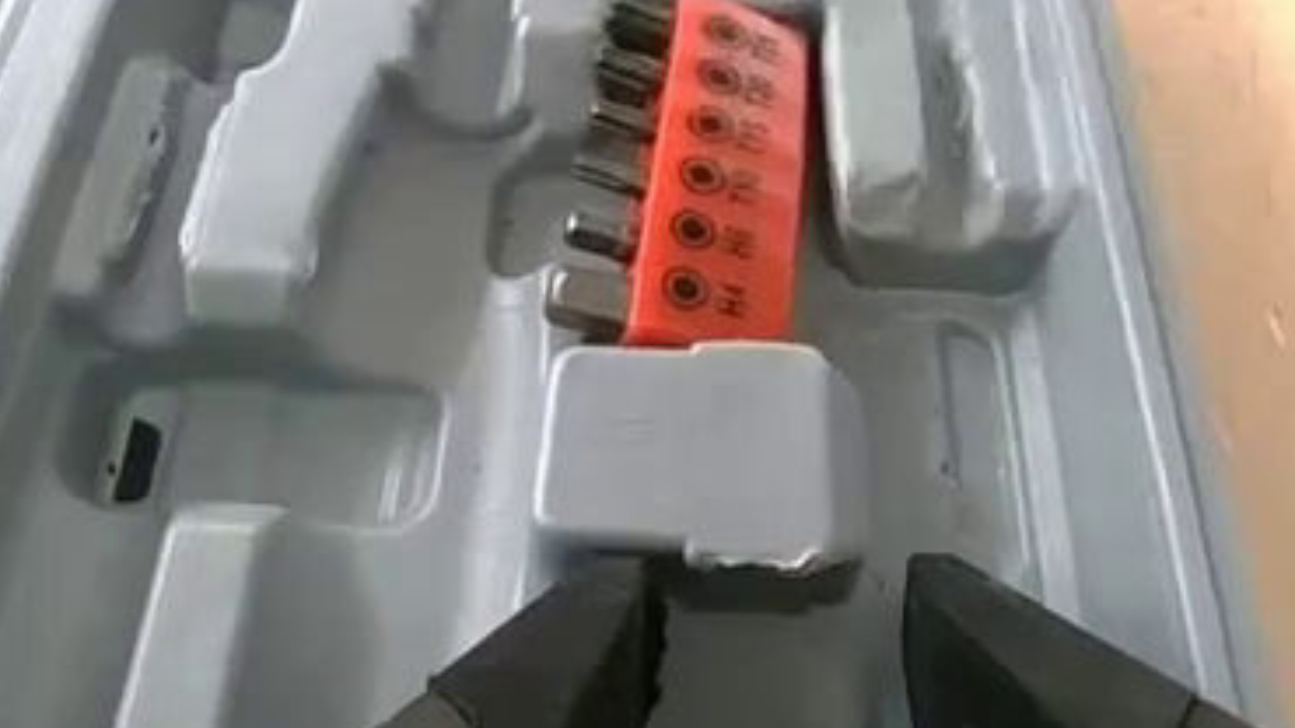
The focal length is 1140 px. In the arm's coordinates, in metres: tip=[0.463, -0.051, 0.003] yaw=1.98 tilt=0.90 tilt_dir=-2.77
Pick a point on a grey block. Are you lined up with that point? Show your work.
Grey block: pixel (691, 453)
Where the gripper would land if lowered vertically: (767, 611)
Gap right in the image ≈ -0.007 m
Gap up in the image ≈ 0.015 m
Image right, in the arm's axes = (cos(yaw), sin(yaw)) = (cos(1.98), sin(1.98)) = (-0.398, 0.917)
Image up, in the arm's axes = (-sin(yaw), cos(yaw)) = (-0.917, -0.398)
Move = gap right · image right + gap up · image up = -0.007 · (-0.398, 0.917) + 0.015 · (-0.917, -0.398) = (-0.011, -0.012) m
Target = tip + move = (0.463, -0.051) + (-0.011, -0.012) = (0.452, -0.063) m
Distance to move = √((-0.011)² + (-0.012)²) = 0.016 m
Lined up (within 0.02 m)? 0.016 < 0.02, so yes
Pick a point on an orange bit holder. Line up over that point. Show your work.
Orange bit holder: pixel (708, 117)
Where the gripper would land if lowered vertically: (767, 611)
Gap right in the image ≈ -0.005 m
Gap up in the image ≈ 0.056 m
Image right, in the arm's axes = (cos(yaw), sin(yaw)) = (cos(1.98), sin(1.98)) = (-0.398, 0.917)
Image up, in the arm's axes = (-sin(yaw), cos(yaw)) = (-0.917, -0.398)
Move = gap right · image right + gap up · image up = -0.005 · (-0.398, 0.917) + 0.056 · (-0.917, -0.398) = (-0.049, -0.027) m
Target = tip + move = (0.463, -0.051) + (-0.049, -0.027) = (0.414, -0.078) m
Distance to move = √((-0.049)² + (-0.027)²) = 0.056 m
Lined up already (within 0.02 m)? 0.056 ≥ 0.02, so no
